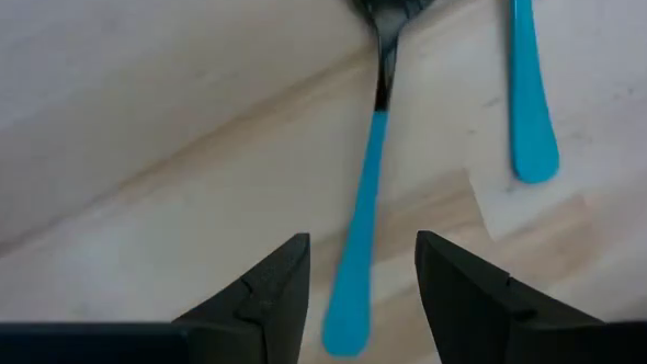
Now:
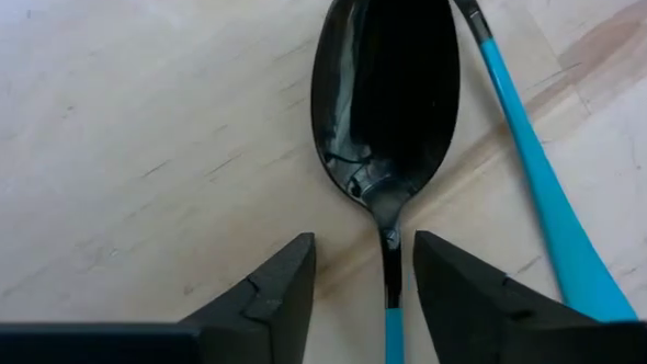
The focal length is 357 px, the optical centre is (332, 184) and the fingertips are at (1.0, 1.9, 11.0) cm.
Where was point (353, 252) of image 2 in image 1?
[353, 63]
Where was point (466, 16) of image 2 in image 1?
out of view
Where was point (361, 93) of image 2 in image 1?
out of view
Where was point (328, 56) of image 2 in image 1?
out of view
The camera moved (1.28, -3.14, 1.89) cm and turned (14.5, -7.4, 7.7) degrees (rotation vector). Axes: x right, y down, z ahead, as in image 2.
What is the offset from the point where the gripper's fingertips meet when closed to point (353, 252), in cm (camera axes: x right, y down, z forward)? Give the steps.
In image 1: (353, 63)
Lens distortion: small
With the camera's turn undone = (353, 63) rotated by (-14.5, 7.4, -7.7) degrees = (388, 152)
Parallax in y = 152 - 252 = -100 px
Pixels from centre = 152 - 184 = -32 px
Depth = (focal length × move down - pixels from centre × move ahead) / parallax = (357 × (-3.14) - (-32) × 1.89) / (-100) = (-1120.98 - (-60.48)) / (-100) = -1060.5 / (-100) = 10.6 cm
Right of the camera = (x - centre x) × depth / focal length = (353 - 332) × 10.6 / 357 = 0.6 cm
Down from the camera = (y - centre y) × depth / focal length = (252 - 184) × 10.6 / 357 = 2.0 cm
From the fingertips = (right, down, depth) - fingertips = (0.6, 2.0, 10.6) - (1.0, 1.9, 11.0) = (-0.4, 0.1, -0.4) cm
Would the fingertips close on that exact spot? yes
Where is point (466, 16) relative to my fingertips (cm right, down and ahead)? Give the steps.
In image 1: out of view, so can't triangulate
Estimated depth ≈ 9.9 cm
Right of the camera = (x - centre x) × depth / focal length = (466 - 332) × 9.9 / 357 = 3.7 cm
Down from the camera = (y - centre y) × depth / focal length = (16 - 184) × 9.9 / 357 = -4.7 cm
From the fingertips = (right, down, depth) - fingertips = (3.7, -4.7, 9.9) - (1.0, 1.9, 11.0) = (2.7, -6.6, -1.1) cm
Would the fingertips close on that exact spot? no
